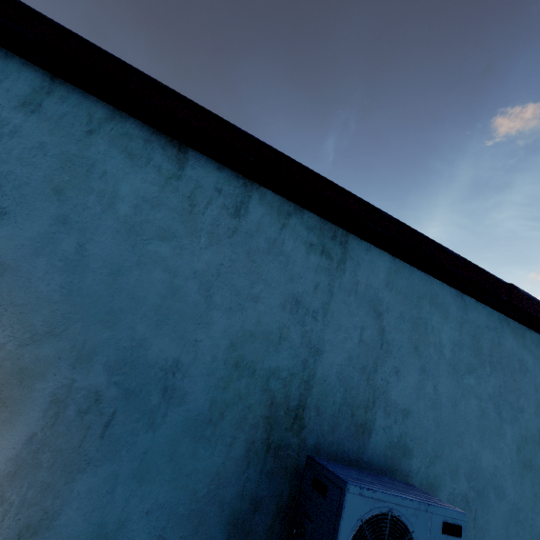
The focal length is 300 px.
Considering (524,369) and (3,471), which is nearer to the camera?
(3,471)

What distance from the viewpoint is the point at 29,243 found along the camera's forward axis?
1.48 m

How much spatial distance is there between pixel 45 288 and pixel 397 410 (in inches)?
87.7

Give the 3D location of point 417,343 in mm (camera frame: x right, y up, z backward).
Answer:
(1102, -543, -2296)

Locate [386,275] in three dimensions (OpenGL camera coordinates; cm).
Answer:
(88, -4, -231)

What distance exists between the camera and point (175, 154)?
1.86 meters

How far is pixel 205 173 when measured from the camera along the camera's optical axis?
1.91 metres

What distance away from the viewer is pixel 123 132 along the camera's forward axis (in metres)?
1.76

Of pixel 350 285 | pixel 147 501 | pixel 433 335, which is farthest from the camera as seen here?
pixel 433 335

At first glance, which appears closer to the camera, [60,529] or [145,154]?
[60,529]

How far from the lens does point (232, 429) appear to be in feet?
5.51

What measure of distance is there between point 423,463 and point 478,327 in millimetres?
1199

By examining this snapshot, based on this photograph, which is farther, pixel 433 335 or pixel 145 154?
pixel 433 335

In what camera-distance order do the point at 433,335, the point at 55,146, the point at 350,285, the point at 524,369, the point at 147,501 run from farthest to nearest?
the point at 524,369 → the point at 433,335 → the point at 350,285 → the point at 55,146 → the point at 147,501

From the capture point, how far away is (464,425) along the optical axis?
2.31 meters

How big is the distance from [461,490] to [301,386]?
1.44m

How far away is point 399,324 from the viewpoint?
2267mm

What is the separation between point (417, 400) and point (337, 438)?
2.30 feet

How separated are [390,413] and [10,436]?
208 centimetres

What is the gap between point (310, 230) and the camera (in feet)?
6.99

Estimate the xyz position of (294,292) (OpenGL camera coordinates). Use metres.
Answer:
(0.16, -0.14, -1.99)

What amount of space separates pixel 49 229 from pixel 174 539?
5.31ft

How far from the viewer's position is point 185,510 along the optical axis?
1.52 meters
